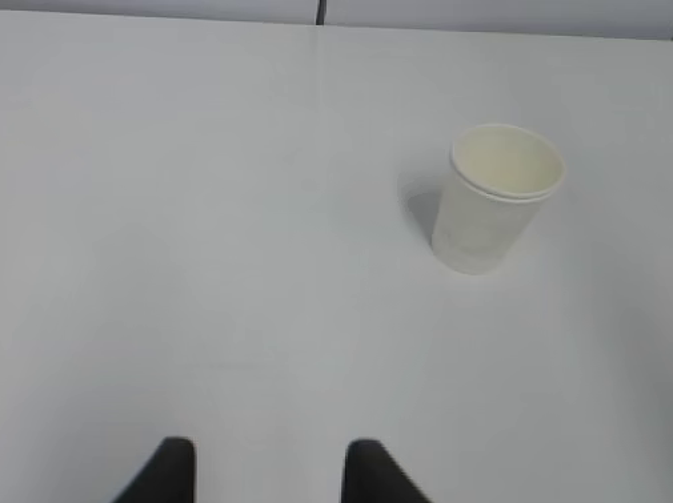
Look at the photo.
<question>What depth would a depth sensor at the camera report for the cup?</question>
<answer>17.8 in.</answer>
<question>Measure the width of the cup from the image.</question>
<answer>2.5 in.</answer>
